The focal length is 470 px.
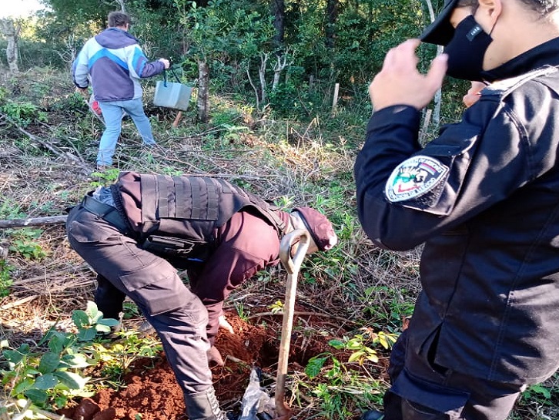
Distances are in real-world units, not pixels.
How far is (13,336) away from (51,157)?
3.51 m

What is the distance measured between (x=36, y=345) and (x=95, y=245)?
118 cm

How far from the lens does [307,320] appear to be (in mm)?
3112

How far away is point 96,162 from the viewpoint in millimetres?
5597

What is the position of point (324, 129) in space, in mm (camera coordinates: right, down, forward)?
(800, -1435, 8298)

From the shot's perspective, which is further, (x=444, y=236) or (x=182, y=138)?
(x=182, y=138)

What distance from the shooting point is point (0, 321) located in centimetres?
295

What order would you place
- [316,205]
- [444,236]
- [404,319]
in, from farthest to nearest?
[316,205] → [404,319] → [444,236]

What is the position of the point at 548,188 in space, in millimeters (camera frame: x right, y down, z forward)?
(600, -48, 1041)

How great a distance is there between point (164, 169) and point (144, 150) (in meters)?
0.92

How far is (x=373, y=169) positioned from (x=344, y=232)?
2654 mm

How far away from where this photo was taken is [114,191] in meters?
2.14

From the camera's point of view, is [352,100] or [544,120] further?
[352,100]

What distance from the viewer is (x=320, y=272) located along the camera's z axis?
350cm

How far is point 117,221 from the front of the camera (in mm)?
2080

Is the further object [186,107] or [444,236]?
[186,107]

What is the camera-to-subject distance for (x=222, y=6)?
11018 mm

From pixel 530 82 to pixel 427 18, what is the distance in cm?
967

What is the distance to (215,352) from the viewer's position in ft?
8.59

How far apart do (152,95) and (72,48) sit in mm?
3844

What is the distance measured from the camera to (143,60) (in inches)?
213

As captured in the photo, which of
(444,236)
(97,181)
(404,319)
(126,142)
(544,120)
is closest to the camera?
(544,120)

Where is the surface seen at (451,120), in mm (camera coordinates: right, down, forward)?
(3487, -1810, 9462)
